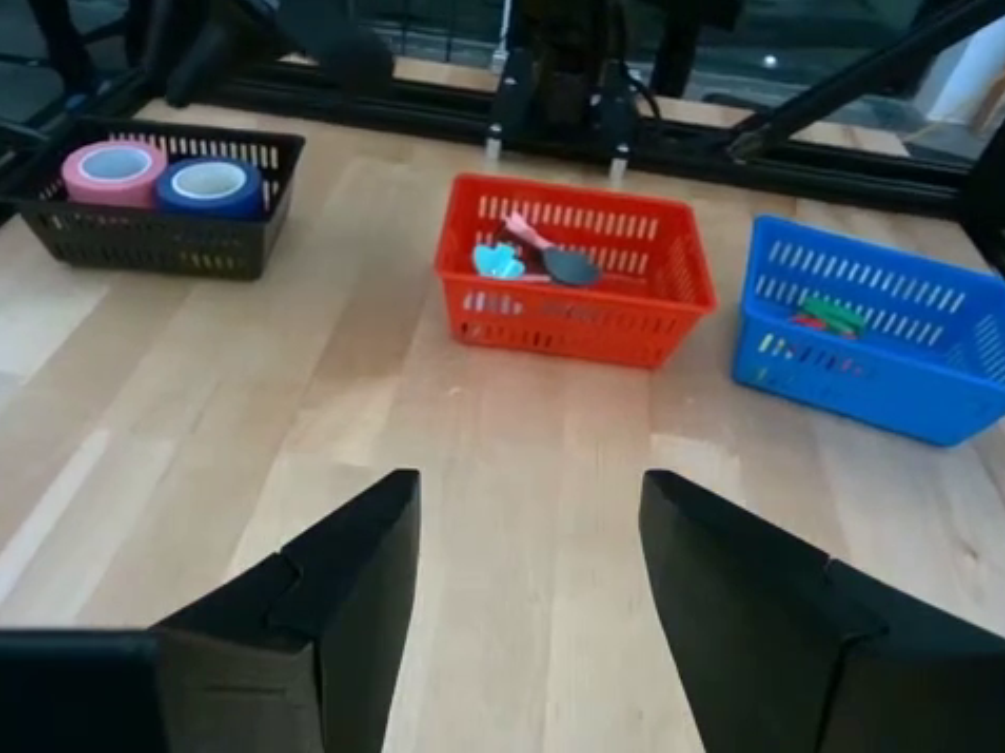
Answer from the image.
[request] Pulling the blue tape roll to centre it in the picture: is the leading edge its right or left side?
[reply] right
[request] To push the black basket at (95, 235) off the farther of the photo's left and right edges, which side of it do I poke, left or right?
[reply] left
